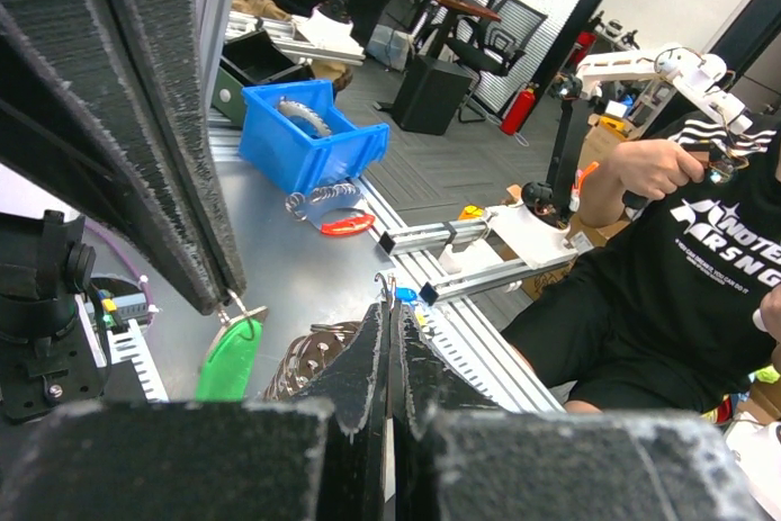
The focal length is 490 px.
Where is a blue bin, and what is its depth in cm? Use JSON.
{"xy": [307, 144], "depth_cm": 70.7}
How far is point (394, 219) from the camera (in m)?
0.85
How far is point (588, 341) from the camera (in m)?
0.94
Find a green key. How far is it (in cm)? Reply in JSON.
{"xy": [230, 360], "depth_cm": 14.1}
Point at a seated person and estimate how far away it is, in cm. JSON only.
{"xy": [700, 252], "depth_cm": 86.6}
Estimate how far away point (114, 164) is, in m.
0.10
